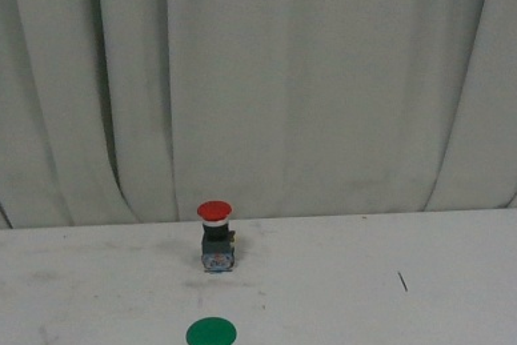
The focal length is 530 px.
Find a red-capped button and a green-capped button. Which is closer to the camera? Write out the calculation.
Red-capped button: at (212, 212), depth ≈ 58.3 cm
Green-capped button: at (212, 336), depth ≈ 40.1 cm
Depths: 40.1 < 58.3
Answer: green-capped button
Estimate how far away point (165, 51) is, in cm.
58.0
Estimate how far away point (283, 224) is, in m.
0.703
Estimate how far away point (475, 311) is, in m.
0.538
